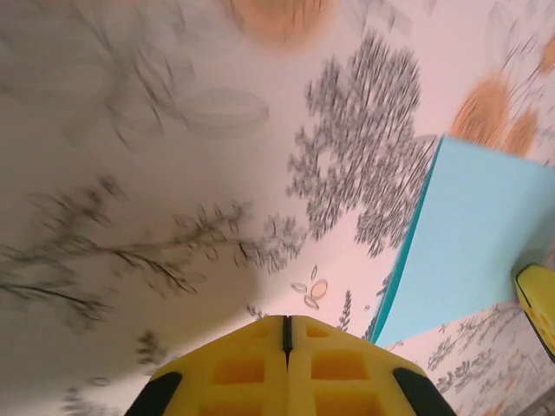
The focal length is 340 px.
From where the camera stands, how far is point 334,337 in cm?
7.6

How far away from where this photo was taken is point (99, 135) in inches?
2.43

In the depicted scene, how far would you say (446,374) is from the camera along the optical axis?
8.96 inches

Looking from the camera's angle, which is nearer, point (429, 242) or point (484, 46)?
point (484, 46)

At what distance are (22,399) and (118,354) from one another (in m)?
0.019

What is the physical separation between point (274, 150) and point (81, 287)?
5.3 centimetres

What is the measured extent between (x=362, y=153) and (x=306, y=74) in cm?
3.2

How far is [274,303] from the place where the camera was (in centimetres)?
10.5

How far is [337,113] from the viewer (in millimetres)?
91

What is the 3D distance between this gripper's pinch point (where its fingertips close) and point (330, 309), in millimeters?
34

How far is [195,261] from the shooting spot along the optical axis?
3.27 inches

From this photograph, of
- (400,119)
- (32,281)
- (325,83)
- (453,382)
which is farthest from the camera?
(453,382)

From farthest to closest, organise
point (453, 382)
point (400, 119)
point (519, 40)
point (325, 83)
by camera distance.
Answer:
point (453, 382), point (519, 40), point (400, 119), point (325, 83)

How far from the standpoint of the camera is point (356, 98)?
0.093 metres

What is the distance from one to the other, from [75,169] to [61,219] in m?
0.010

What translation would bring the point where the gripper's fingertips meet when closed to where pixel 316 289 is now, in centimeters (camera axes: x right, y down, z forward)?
(1.0, -0.7, 2.0)

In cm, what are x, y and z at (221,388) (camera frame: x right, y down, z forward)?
(-1.0, 3.1, 5.8)

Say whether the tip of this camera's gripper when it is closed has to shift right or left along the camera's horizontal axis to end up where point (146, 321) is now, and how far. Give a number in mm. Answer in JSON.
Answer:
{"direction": "left", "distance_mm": 34}

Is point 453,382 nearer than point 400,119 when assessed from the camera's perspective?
No

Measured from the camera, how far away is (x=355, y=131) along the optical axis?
0.097 m

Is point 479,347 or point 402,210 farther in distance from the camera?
point 479,347

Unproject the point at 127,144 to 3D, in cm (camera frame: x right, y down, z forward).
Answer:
(-3.0, -1.2, 6.5)

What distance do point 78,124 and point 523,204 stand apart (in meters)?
0.220

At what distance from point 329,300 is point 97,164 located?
0.287 ft

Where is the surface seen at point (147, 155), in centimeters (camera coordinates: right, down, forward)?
(-2.7, -1.1, 6.8)

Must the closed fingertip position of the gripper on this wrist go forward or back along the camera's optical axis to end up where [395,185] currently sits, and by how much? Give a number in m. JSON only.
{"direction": "forward", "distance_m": 0.024}

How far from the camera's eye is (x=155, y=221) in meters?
0.074
